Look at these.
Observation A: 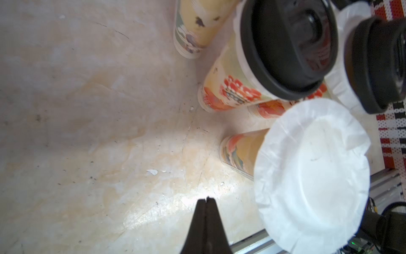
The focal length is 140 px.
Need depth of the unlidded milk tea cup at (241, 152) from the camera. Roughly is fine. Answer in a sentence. Its depth is about 19 centimeters.
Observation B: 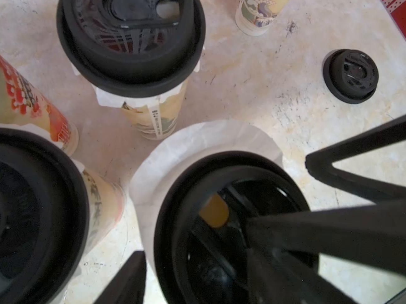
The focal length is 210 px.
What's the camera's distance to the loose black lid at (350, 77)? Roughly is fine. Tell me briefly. 34 centimeters from the camera.
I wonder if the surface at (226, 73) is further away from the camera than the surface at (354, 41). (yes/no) No.
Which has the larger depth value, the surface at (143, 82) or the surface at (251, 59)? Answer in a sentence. The surface at (251, 59) lies farther out.
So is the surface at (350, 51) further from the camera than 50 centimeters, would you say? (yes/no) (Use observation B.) No.
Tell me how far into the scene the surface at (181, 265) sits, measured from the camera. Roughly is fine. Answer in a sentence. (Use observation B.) That's 9 centimeters.
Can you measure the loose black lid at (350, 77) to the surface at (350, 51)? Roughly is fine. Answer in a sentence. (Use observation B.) It's about 4 centimeters.
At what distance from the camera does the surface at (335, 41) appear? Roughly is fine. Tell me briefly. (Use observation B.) Approximately 37 centimeters.
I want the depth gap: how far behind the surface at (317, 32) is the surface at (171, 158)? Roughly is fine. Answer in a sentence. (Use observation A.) The surface at (171, 158) sits 13 centimeters further back.
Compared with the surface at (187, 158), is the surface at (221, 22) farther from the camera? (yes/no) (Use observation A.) No.
